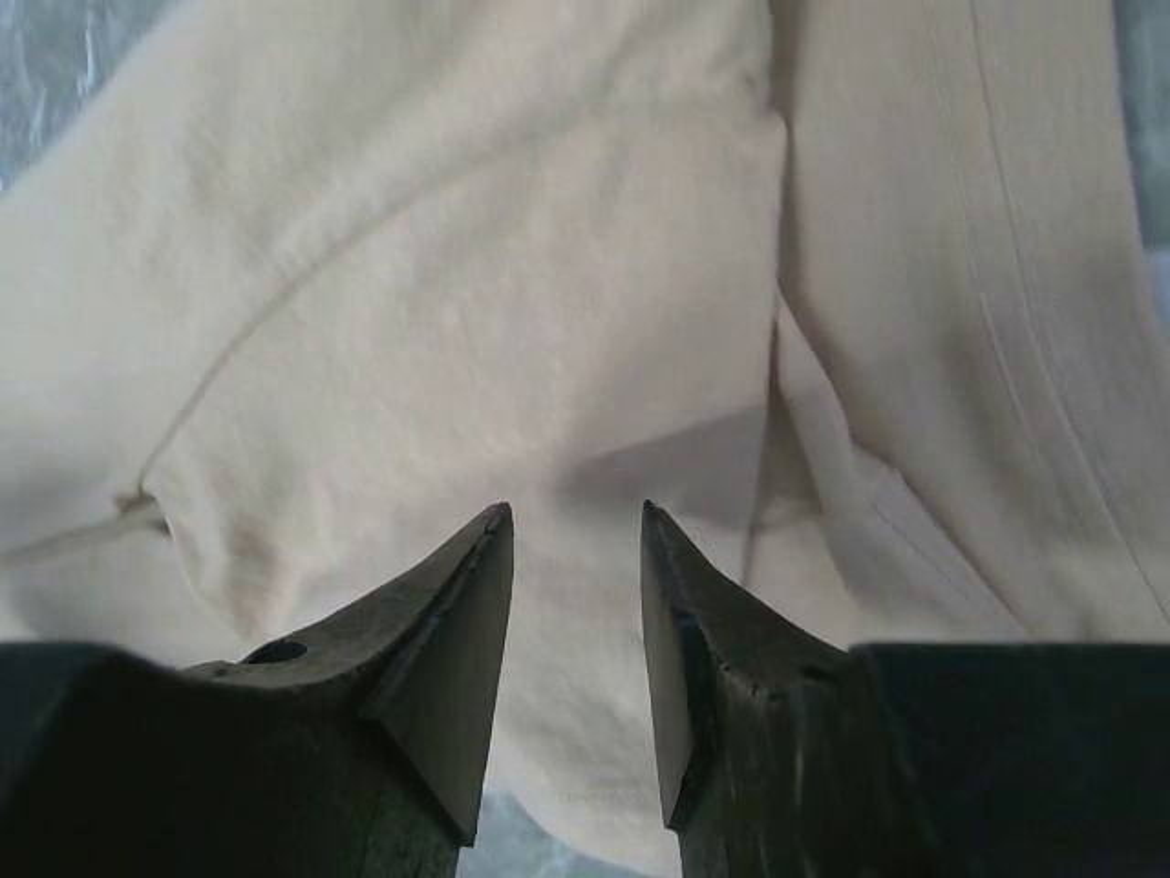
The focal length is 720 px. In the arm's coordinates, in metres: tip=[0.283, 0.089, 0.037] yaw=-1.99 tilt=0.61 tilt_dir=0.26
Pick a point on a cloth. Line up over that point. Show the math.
Cloth: at (421, 273)
Spot straight below the gripper: (625, 469)
Gap right in the image: about -0.053 m
Gap up in the image: about 0.043 m
Image right, in the arm's axes = (cos(yaw), sin(yaw)) = (cos(-1.99), sin(-1.99)) = (-0.407, -0.913)
Image up, in the arm's axes = (-sin(yaw), cos(yaw)) = (0.913, -0.407)
Move = gap right * image right + gap up * image up = -0.053 * (-0.407, -0.913) + 0.043 * (0.913, -0.407) = (0.061, 0.031) m
Goal = tip + move = (0.283, 0.089) + (0.061, 0.031) = (0.344, 0.120) m
Distance to move = sqrt(0.061^2 + 0.031^2) = 0.068 m
Lined up before the move (within 0.02 m)? 0.068 >= 0.02, so no
